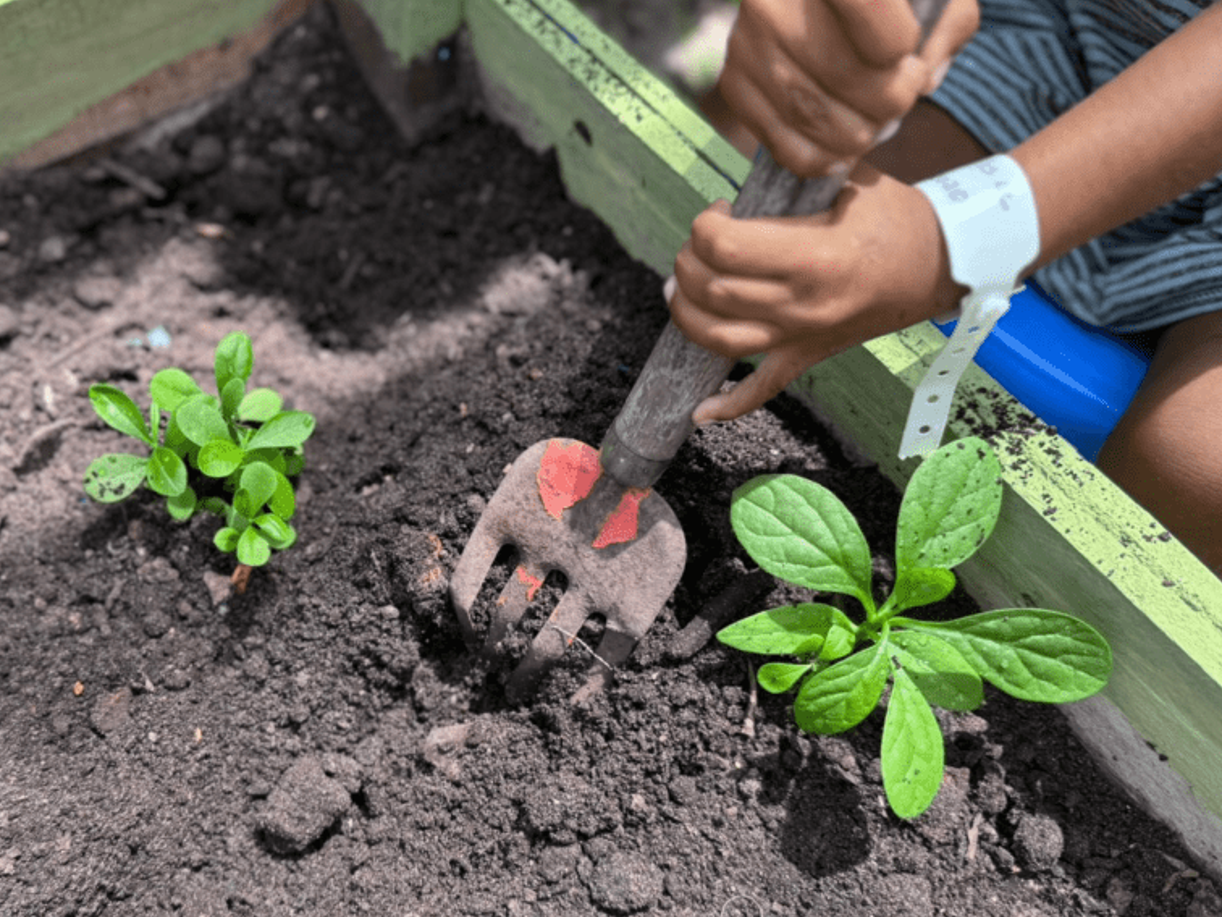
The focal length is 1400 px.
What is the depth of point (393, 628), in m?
0.502
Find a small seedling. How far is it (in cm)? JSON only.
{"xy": [896, 639], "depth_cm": 44.6}
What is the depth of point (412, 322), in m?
0.597
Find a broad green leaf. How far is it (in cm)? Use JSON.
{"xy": [1032, 654], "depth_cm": 42.4}
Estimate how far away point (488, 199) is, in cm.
61.4
